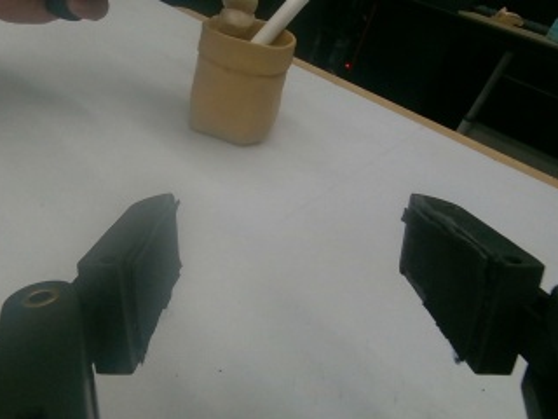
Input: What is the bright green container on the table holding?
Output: The container is tan, not bright green, and it holds a white stick-like object among other things.
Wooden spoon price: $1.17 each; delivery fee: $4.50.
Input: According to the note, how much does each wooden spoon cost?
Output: Each wooden spoon costs $1.17.
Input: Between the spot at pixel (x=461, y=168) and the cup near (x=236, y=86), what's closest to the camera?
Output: The cup near (x=236, y=86) sits closer.
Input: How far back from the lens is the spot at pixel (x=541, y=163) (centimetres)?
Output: That's 150.8 centimeters.
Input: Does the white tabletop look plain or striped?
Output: Plain
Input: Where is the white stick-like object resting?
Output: In the tan container
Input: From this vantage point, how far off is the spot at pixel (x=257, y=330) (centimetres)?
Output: The spot at pixel (x=257, y=330) sits about 16.4 centimeters away.
